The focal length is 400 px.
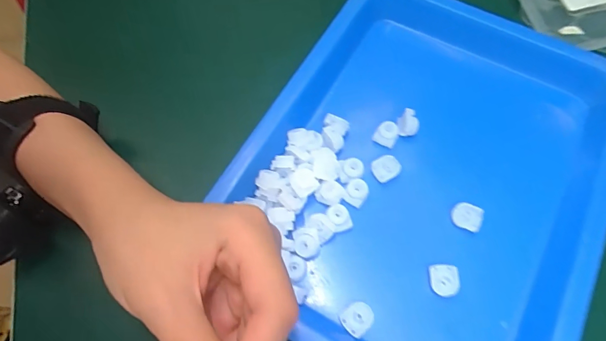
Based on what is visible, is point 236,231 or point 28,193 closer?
point 236,231

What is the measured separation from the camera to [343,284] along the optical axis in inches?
10.30

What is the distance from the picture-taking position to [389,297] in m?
0.26

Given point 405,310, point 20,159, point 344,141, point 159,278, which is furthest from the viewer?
point 344,141

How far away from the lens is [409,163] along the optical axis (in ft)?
0.96

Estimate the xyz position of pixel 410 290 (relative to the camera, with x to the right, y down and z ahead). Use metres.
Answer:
(0.071, 0.080, 0.265)

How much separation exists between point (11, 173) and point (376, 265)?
0.23 m

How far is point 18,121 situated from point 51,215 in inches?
2.46

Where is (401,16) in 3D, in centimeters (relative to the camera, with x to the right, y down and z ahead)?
(8.2, -12.8, 33.1)

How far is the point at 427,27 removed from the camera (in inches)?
13.00

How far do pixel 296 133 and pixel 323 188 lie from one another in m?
0.04

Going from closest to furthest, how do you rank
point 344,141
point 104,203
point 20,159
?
point 104,203
point 20,159
point 344,141

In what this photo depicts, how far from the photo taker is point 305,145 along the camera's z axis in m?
0.28

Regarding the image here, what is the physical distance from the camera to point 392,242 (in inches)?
10.78

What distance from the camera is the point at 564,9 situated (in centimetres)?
34.4

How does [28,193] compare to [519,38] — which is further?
[519,38]

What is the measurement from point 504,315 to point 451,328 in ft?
0.11

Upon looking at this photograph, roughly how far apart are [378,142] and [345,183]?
4.3 centimetres

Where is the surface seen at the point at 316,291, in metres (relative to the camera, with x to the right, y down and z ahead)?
(0.009, 0.078, 0.256)

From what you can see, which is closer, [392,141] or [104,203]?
[104,203]

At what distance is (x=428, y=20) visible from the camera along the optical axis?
32.5 cm

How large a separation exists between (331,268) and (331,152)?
0.260 feet

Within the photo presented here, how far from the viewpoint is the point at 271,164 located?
0.27 m
